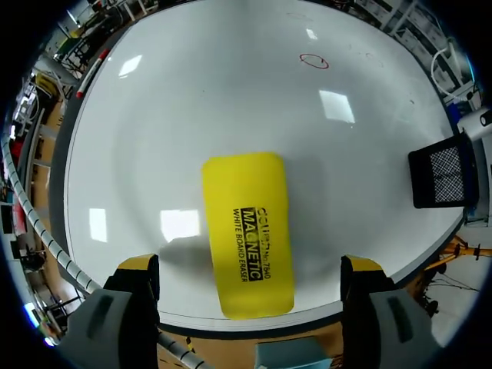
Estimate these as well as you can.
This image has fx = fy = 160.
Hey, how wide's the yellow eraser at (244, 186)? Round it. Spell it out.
Five centimetres.
